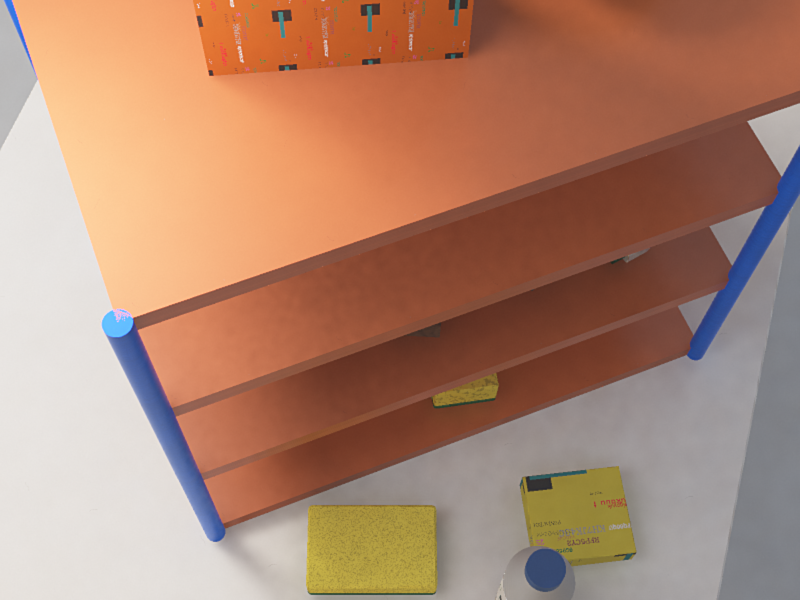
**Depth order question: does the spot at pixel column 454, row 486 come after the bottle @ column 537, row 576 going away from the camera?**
yes

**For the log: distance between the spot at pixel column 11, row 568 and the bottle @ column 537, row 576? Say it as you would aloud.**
four hundred fifty-six millimetres

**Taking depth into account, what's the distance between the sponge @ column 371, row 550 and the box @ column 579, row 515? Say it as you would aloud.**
one hundred eighty-one millimetres

